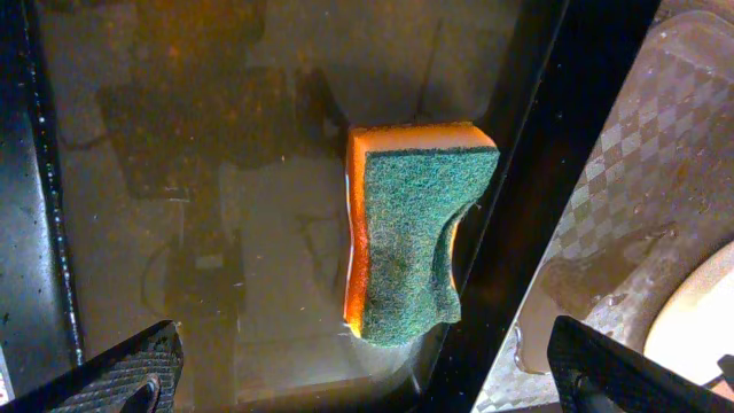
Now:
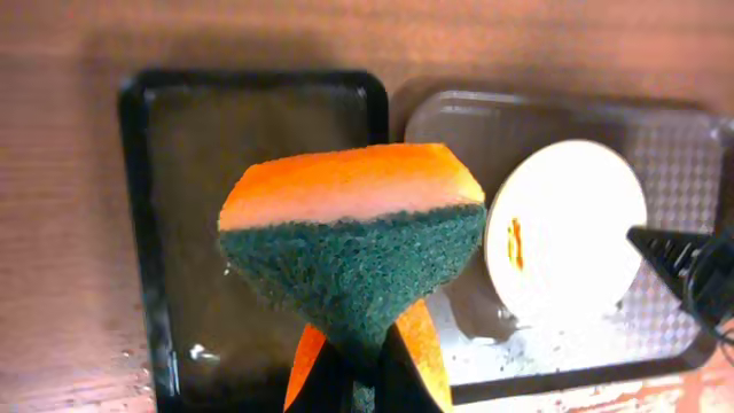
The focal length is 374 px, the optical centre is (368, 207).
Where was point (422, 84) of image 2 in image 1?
out of view
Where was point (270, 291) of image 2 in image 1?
on the gripper
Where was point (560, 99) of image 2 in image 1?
out of view
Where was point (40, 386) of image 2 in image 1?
out of view
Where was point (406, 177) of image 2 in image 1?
moved
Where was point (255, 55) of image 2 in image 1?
out of view
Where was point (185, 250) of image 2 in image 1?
[128, 223]
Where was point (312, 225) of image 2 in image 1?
moved
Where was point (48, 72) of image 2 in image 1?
out of view
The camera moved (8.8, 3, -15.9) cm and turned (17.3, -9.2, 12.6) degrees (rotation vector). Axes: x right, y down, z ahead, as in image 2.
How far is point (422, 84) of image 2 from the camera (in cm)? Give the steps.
Same point in image 1: out of view, so can't triangulate
Depth by eye: about 33.5 cm
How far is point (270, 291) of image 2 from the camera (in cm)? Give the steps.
Same point in image 1: it moves with the camera, so can't triangulate
Depth by eye: about 6.9 cm
